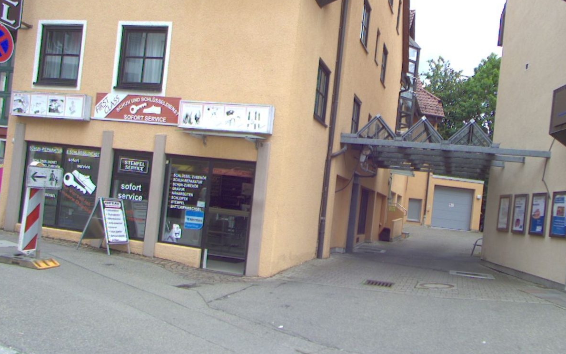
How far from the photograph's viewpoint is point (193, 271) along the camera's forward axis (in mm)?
8633

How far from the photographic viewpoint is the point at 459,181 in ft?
93.8

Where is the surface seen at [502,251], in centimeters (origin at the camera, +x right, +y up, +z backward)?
(601, -196, -1221)

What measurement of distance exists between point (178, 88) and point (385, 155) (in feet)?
22.1

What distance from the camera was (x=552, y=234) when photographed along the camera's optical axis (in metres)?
9.66

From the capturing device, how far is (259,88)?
9.18 metres

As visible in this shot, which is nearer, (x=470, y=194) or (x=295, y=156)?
(x=295, y=156)

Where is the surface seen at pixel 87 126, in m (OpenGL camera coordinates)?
(-4.06, 1.01, -10.44)

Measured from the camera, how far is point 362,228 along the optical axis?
16.9 metres

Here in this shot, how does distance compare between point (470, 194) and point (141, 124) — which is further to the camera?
point (470, 194)

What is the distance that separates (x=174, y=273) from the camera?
27.0 feet

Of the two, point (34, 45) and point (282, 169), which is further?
point (34, 45)

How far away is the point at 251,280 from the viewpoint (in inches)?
330

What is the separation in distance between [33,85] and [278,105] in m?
5.71

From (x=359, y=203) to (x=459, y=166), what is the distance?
335cm

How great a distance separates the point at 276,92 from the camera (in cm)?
901

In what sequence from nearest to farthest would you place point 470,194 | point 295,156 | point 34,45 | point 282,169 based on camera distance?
1. point 282,169
2. point 295,156
3. point 34,45
4. point 470,194

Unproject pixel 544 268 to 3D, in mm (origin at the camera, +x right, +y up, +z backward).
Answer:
(5877, -1954, -9924)

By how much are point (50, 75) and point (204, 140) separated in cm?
442

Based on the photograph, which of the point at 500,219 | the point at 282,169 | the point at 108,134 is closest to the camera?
the point at 282,169

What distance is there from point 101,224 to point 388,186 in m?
13.4

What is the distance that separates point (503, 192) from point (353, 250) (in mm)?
4763

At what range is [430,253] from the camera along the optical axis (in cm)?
1545
